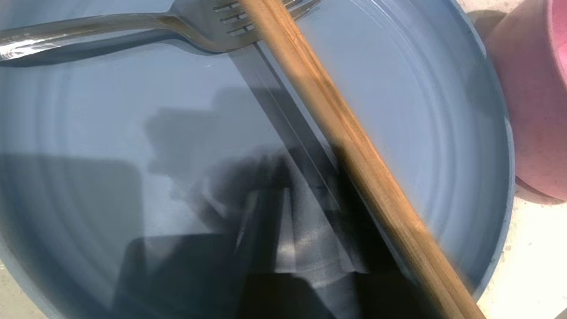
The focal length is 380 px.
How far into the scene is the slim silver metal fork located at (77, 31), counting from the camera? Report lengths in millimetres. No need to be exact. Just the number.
134
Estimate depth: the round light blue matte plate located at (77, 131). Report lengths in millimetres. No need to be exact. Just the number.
135
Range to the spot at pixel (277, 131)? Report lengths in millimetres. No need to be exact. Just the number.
163
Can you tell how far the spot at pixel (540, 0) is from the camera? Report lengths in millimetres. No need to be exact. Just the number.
164
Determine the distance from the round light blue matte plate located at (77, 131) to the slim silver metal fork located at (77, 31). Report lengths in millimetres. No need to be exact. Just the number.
35
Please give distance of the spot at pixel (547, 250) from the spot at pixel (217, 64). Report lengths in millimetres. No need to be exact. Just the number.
191
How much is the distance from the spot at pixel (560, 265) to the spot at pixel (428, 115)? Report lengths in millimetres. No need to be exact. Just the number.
107
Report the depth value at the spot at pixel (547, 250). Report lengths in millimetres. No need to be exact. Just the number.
196
